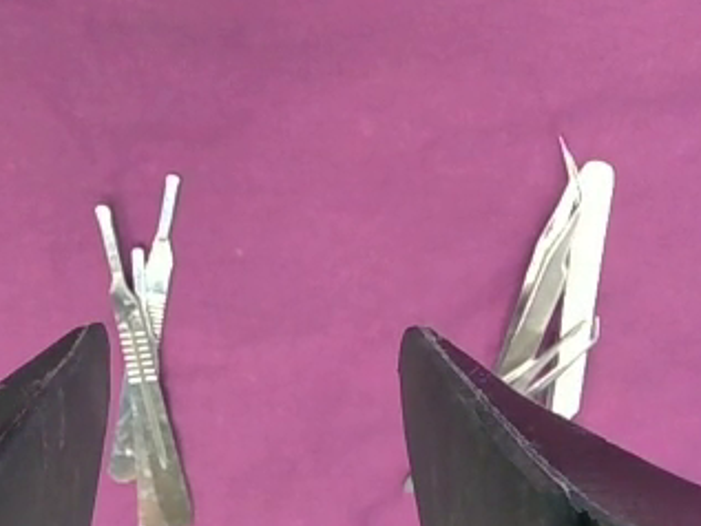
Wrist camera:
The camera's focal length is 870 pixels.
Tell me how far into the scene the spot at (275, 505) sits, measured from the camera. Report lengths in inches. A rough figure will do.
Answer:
13 in
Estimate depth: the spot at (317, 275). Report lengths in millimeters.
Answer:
281 mm
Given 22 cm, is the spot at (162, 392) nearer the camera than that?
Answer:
nope
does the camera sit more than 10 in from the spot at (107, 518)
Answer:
yep
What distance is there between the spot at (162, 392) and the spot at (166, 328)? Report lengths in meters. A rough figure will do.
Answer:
0.03 m
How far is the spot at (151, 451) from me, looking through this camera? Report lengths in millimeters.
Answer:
311 mm
